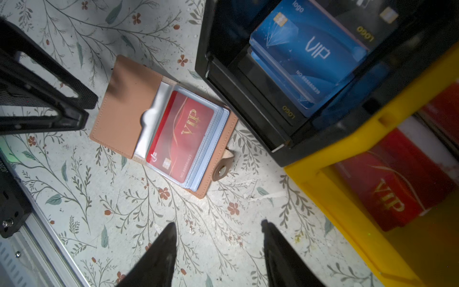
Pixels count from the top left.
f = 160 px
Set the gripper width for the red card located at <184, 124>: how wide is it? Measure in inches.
I'd say 2.1 in.

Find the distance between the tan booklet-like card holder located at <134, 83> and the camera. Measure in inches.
I'd estimate 7.6 in.

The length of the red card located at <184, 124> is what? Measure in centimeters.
I'd guess 8.5 cm.

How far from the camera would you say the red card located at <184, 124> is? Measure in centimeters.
Looks like 18.5 cm.

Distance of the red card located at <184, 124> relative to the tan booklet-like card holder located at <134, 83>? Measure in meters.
Best guess: 0.078 m.

